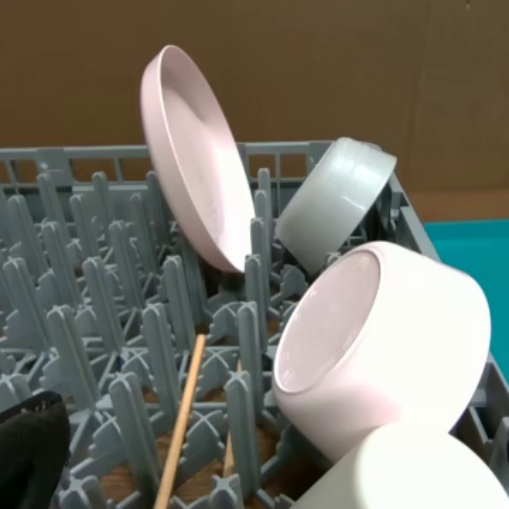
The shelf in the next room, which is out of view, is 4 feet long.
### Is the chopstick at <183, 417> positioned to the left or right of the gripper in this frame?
left

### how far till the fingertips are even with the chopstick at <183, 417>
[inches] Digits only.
5.1

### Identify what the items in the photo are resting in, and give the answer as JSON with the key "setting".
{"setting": "grey plastic dish rack with upright prongs"}

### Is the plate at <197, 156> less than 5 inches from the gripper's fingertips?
no

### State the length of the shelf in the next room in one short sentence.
The shelf in the next room is 4 feet long.

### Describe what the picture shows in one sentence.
A grey dish rack holds a pale pink plate, several light-coloured cups or bowls and a thin wooden stick, with a brown surface behind it and a teal object to the right.

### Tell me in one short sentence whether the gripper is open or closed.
It isn't clear, as only a dark piece that may be part of the gripper shows at the lower left edge.

